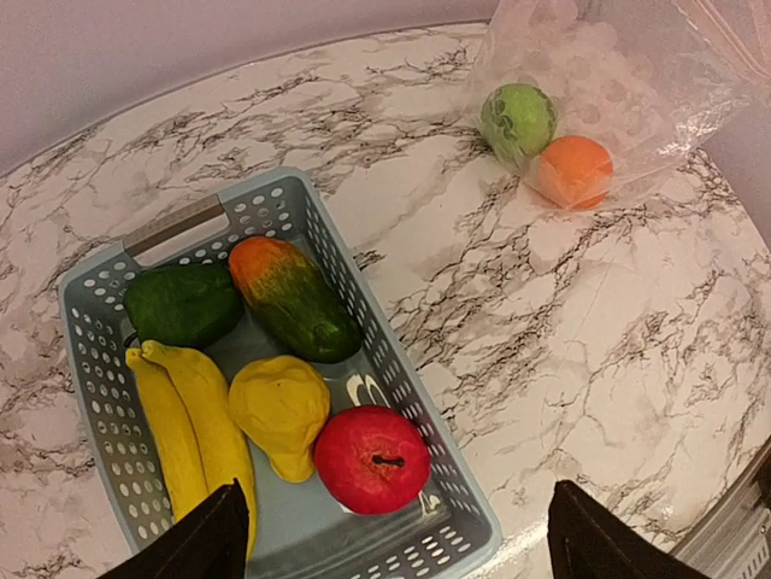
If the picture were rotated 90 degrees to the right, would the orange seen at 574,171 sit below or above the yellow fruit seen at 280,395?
Below
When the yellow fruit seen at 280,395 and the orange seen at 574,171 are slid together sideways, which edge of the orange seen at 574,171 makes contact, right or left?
Left
